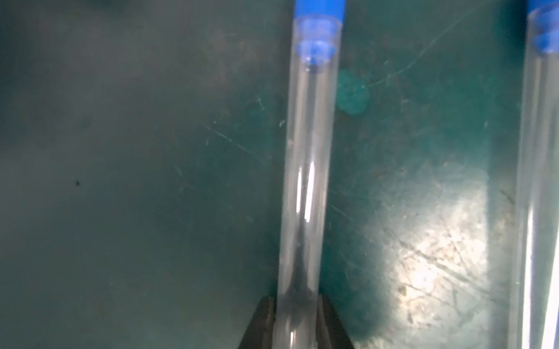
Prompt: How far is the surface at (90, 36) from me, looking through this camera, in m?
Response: Its depth is about 0.096 m.

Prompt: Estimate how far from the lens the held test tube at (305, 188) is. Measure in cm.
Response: It's roughly 8.2 cm from the lens.

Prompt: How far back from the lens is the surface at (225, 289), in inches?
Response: About 3.8 in from the camera.

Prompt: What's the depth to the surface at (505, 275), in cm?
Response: That's 7.7 cm.

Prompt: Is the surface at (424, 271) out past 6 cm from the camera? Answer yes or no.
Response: Yes.

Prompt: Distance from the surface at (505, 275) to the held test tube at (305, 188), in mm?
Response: Just about 71 mm.

